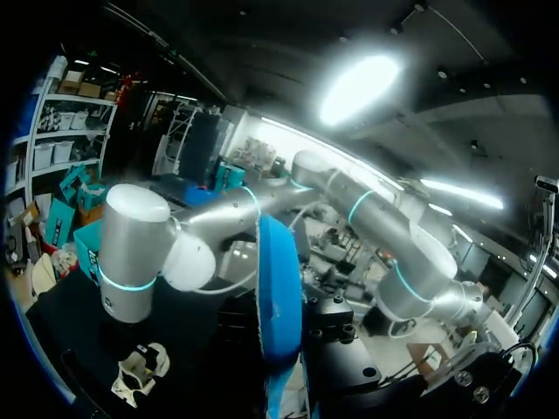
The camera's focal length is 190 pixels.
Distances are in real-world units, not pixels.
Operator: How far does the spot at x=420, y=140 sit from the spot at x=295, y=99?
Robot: 3322 millimeters.
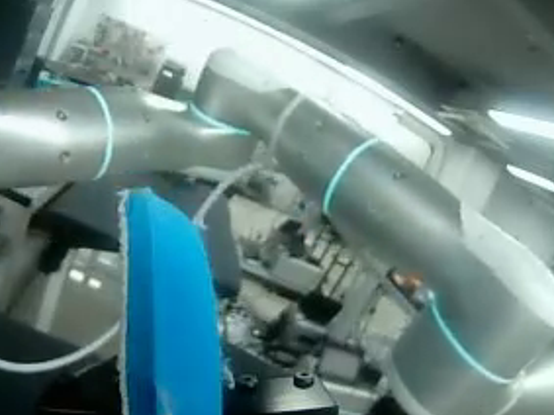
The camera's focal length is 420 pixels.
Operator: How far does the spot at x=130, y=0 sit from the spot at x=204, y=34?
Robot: 1168 millimeters.
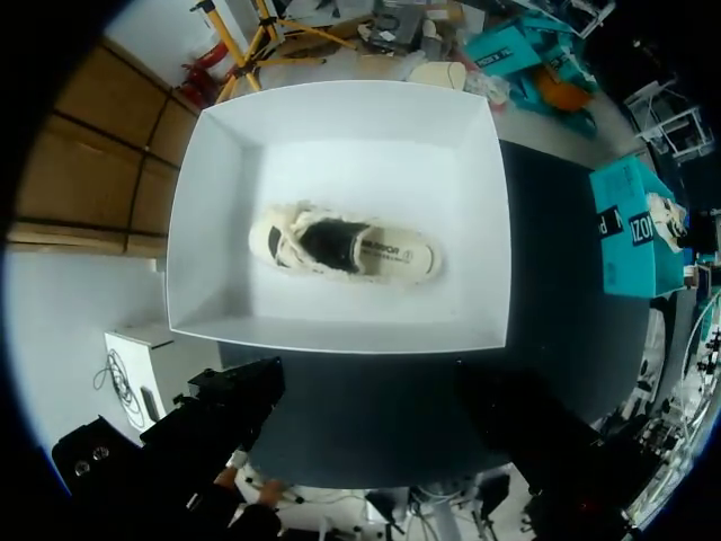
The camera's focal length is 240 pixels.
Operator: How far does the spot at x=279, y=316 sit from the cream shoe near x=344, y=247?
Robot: 163 millimeters.
